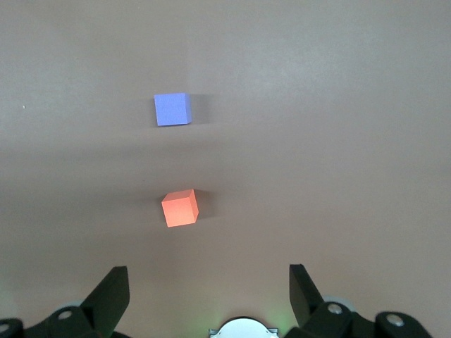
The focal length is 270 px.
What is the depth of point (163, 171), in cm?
62.7
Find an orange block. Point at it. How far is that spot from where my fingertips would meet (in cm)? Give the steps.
Where the fingertips would meet: pixel (209, 269), depth: about 16.4 cm
Orange block: pixel (179, 204), depth: about 58.5 cm
Ahead = object depth - fingertip depth = 58.5 - 16.4 = 42.1 cm
Right of the fingertips: about -9.2 cm
Down from the fingertips: about 1.4 cm
Total distance = sqrt(ahead^2 + right^2 + down^2) = sqrt(42.1^2 + (-9.2)^2 + 1.4^2) = 43.1 cm
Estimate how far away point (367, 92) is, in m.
0.573
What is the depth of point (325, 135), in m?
0.598
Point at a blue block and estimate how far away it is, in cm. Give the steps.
Pixel: (173, 107)
Edges: (172, 94), (174, 125)
Size in the image = sqrt((174 - 172)^2 + (125 - 94)^2) = 31 px
Real size: about 5.9 cm
Distance from the camera = focal length * real size / size in the image = 270 * 5.9 / 31 = 51.4 cm
